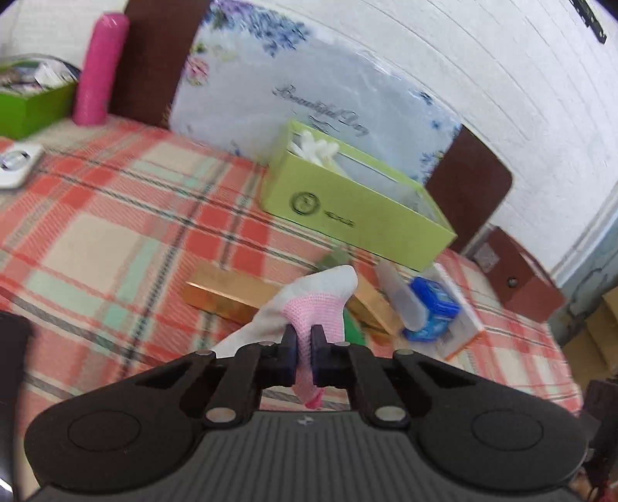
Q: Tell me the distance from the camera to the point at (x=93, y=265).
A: Roughly 195 millimetres.
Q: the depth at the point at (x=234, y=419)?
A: Roughly 57 millimetres.
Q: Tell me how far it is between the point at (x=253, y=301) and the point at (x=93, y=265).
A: Roughly 144 millimetres.
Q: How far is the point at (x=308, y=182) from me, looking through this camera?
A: Roughly 335 millimetres.
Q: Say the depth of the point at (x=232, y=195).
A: Roughly 354 millimetres.
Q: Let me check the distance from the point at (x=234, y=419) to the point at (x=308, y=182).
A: Roughly 307 millimetres.
